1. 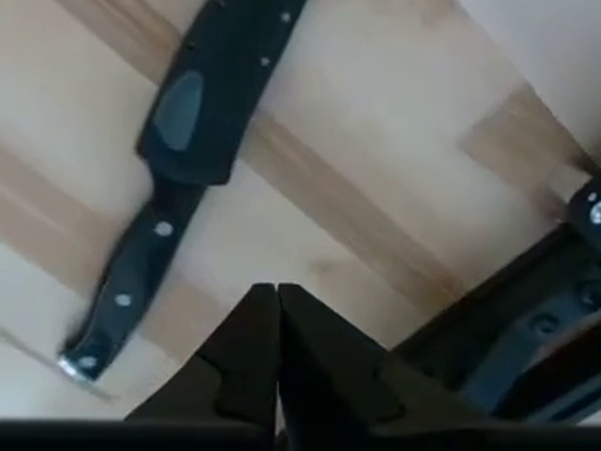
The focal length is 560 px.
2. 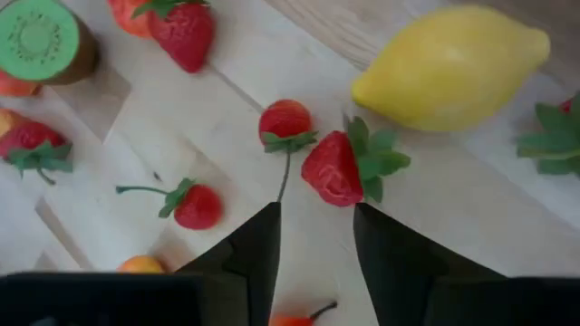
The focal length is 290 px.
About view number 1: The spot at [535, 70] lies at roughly 0.198 m from the camera.
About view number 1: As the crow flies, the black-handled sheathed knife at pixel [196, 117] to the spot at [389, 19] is 0.069 m.
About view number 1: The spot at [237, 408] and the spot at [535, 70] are 0.176 m apart.
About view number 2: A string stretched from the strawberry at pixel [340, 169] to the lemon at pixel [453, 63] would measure 0.053 m.
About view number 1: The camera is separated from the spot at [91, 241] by 0.212 m.
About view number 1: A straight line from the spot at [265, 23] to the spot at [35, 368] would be 0.180 m long.
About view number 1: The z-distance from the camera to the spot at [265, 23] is 0.171 m.
